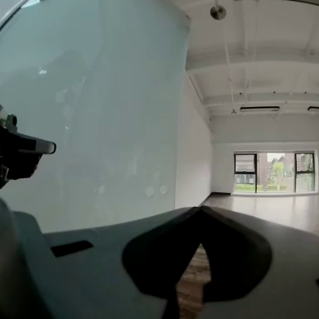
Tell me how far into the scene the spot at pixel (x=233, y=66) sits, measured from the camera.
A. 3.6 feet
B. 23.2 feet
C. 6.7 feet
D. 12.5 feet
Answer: C
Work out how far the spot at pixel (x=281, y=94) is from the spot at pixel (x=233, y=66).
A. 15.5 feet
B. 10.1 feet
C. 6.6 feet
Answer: C
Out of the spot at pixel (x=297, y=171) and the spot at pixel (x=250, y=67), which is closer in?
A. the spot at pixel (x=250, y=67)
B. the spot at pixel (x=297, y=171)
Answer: A
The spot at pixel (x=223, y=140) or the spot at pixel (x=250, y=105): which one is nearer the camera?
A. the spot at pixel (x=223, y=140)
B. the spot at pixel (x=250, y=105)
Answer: B
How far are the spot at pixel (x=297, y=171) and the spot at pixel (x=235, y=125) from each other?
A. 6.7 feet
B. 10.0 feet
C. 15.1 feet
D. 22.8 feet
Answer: B
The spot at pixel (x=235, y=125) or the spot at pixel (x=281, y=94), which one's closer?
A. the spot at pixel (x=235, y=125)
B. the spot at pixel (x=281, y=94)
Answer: B
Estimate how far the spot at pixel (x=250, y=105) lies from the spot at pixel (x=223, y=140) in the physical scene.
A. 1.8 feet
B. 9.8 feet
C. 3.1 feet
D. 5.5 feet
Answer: D
